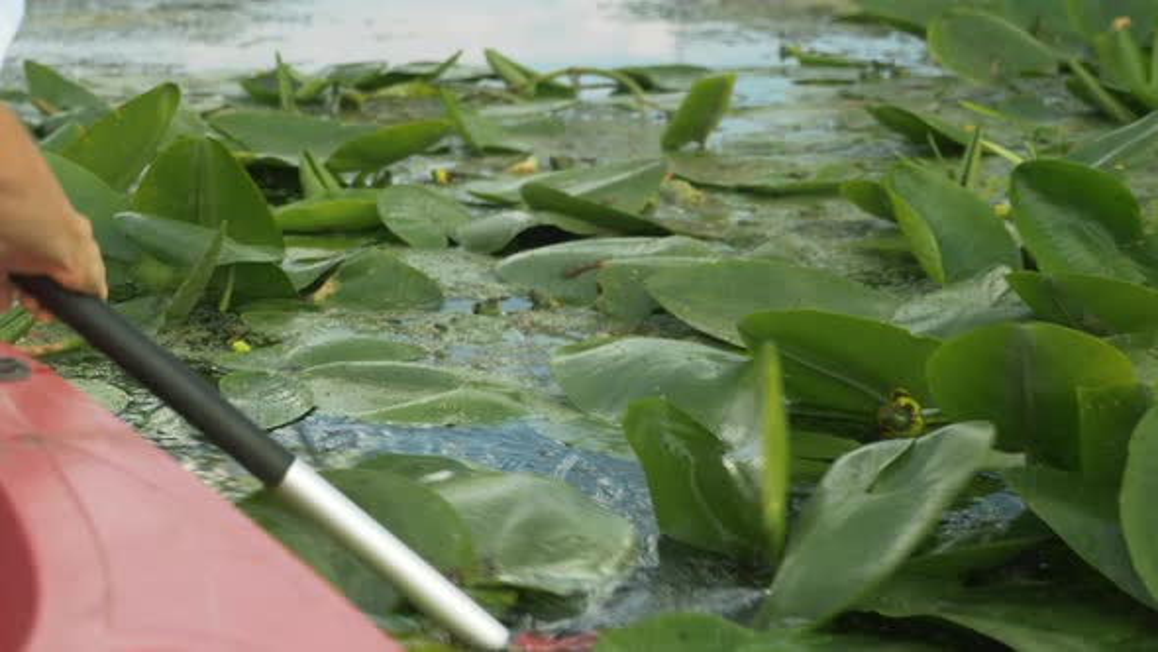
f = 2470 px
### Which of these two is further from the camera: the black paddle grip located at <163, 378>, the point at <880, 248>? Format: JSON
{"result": "point at <880, 248>"}

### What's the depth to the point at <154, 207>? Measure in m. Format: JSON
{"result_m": 2.62}

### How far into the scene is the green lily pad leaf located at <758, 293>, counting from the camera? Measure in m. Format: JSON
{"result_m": 2.47}

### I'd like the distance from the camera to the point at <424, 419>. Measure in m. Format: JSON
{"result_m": 2.27}

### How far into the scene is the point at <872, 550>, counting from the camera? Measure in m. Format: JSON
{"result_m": 1.79}

